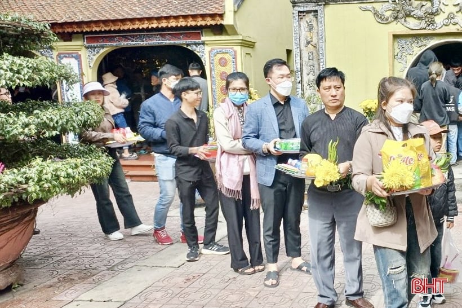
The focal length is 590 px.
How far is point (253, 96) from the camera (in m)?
8.969
